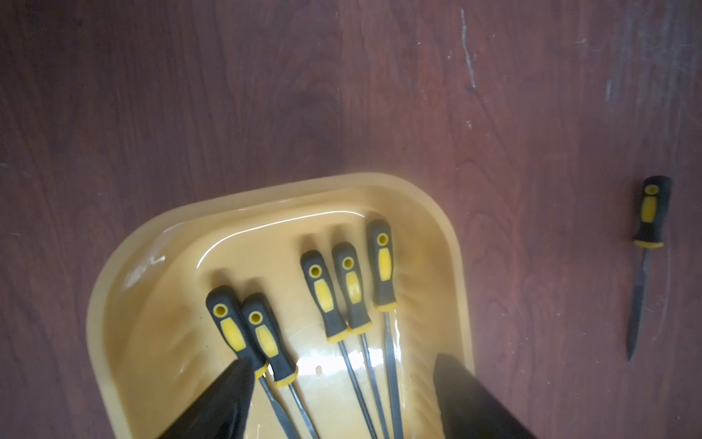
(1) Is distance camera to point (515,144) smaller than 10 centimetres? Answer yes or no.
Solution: No.
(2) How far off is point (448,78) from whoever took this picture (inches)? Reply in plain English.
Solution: The distance between the lens and point (448,78) is 7 inches.
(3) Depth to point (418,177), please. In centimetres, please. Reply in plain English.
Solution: Point (418,177) lies at roughly 19 centimetres from the camera.
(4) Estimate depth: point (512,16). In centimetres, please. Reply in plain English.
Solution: Point (512,16) is at a depth of 19 centimetres.
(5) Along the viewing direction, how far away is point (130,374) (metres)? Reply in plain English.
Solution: The depth of point (130,374) is 0.11 metres.
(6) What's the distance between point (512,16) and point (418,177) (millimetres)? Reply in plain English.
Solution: The vector from point (512,16) to point (418,177) has a length of 141 millimetres.
